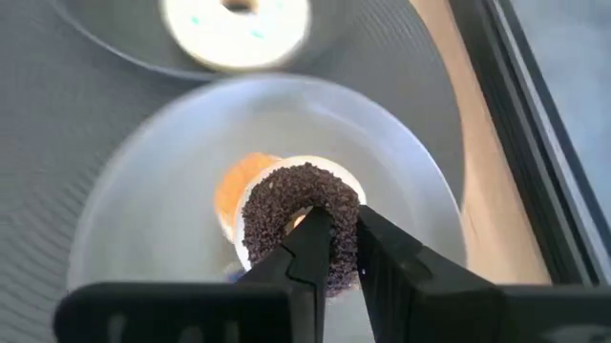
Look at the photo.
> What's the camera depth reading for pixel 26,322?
The depth is 141 mm.
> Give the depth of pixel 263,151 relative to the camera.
Looks like 182 mm.
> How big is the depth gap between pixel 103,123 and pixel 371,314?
I'd say 84 mm.
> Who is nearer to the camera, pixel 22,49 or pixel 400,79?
Pixel 22,49 sits closer.
